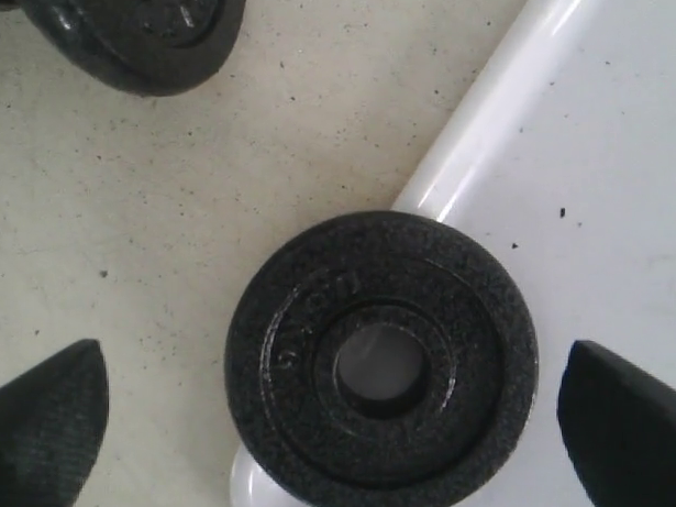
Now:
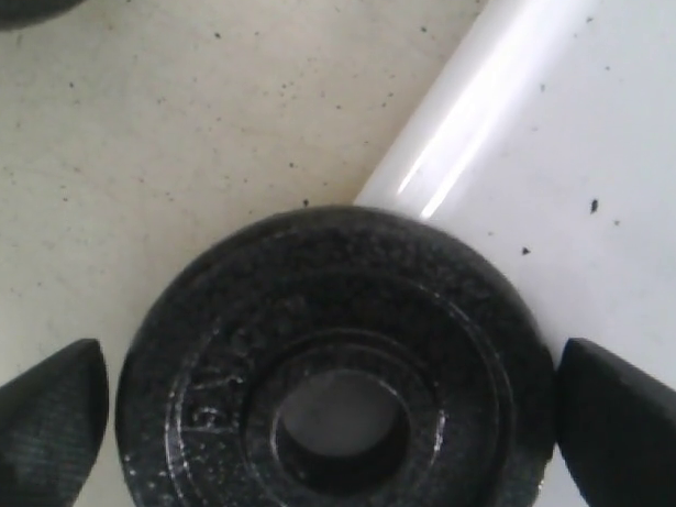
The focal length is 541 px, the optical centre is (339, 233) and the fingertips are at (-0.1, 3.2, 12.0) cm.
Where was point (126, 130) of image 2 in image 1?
[227, 164]
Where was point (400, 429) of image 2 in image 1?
[425, 371]
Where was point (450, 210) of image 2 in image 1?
[458, 215]
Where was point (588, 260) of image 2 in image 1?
[560, 251]
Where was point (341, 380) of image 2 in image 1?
[382, 334]
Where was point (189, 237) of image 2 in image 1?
[269, 239]
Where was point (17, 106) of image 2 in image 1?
[150, 148]
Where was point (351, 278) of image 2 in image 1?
[388, 259]
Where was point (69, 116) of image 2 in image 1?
[187, 154]
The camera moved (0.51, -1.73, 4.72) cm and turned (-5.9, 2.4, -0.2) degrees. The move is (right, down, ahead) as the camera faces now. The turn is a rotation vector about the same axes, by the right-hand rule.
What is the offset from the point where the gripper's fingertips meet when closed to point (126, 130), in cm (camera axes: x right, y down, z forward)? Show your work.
In image 1: (227, 164)
Lens distortion: small
Corrected for the turn = (227, 164) rotated by (5.9, -2.4, 0.2) degrees = (201, 105)
Disparity in x = 201 - 126 = 75 px
Pixels from centre = 201 - 339 = -138 px
Depth = (focal length · move right - pixels from centre · move ahead) / disparity = (541 · 0.51 - (-138) · 4.72) / 75 = (275.91 - (-651.36)) / 75 = 927.27 / 75 = 12.4 cm
Right of the camera = (x - centre x) · depth / focal length = (126 - 339) · 12.4 / 541 = -4.9 cm
Down from the camera = (y - centre y) · depth / focal length = (130 - 233) · 12.4 / 541 = -2.4 cm
Offset = (right, down, depth) - fingertips = (-4.9, -2.4, 12.4) - (-0.1, 3.2, 12.0) = (-4.8, -5.6, 0.4) cm
Between the fingers? no
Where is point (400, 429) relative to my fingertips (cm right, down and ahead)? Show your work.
In image 1: (425, 371)
Lens distortion: small
Corrected for the turn = (425, 371) rotated by (5.9, -2.4, 0.2) degrees = (400, 313)
Disparity in y = 313 - 429 = -116 px
Pixels from centre = 313 - 233 = 80 px
Depth = (focal length · move down - pixels from centre · move ahead) / disparity = (541 · (-1.73) - 80 · 4.72) / (-116) = (-935.93 - 377.6) / (-116) = -1313.53 / (-116) = 11.3 cm
Right of the camera = (x - centre x) · depth / focal length = (400 - 339) · 11.3 / 541 = 1.3 cm
Down from the camera = (y - centre y) · depth / focal length = (429 - 233) · 11.3 / 541 = 4.1 cm
Offset = (right, down, depth) - fingertips = (1.3, 4.1, 11.3) - (-0.1, 3.2, 12.0) = (1.4, 0.9, -0.7) cm
Between the fingers? yes
